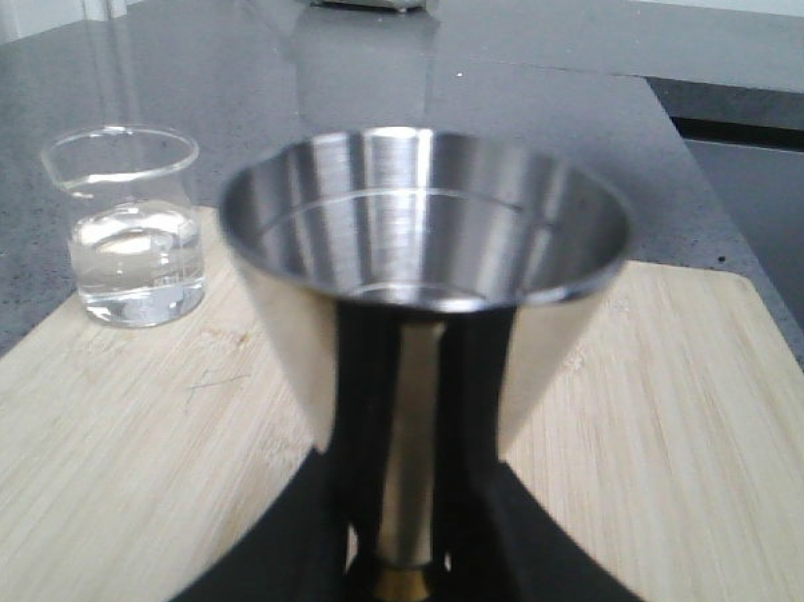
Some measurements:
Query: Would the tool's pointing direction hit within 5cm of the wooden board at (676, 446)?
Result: no
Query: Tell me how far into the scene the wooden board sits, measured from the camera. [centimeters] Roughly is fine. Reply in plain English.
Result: The depth of the wooden board is 21cm.
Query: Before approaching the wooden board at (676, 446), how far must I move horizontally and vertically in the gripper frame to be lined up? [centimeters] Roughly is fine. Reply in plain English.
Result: You'd move 9cm to the right and 5cm down.
